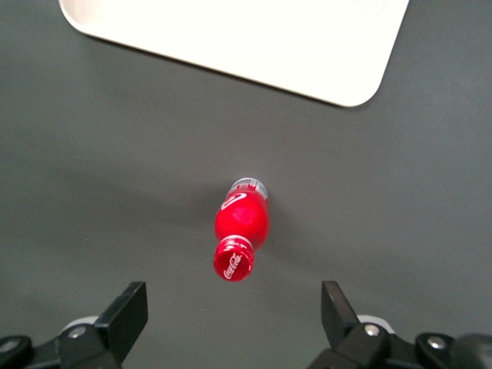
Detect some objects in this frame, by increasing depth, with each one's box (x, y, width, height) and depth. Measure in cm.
red Coca-Cola bottle: [214, 178, 55, 103]; 26.5 cm
white tray: [59, 0, 349, 107]; 34.6 cm

